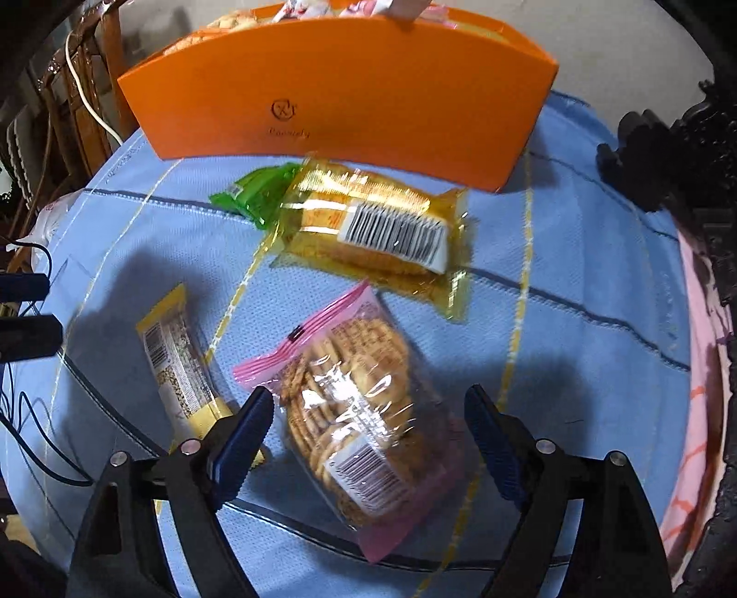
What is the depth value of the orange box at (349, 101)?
about 141 millimetres

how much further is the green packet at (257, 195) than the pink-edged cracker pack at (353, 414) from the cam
about 42 millimetres

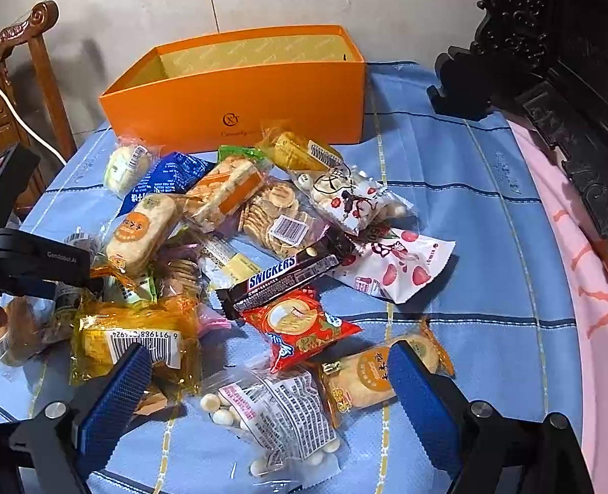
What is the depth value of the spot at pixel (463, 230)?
about 299 millimetres

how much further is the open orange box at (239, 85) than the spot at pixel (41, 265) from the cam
about 164 millimetres

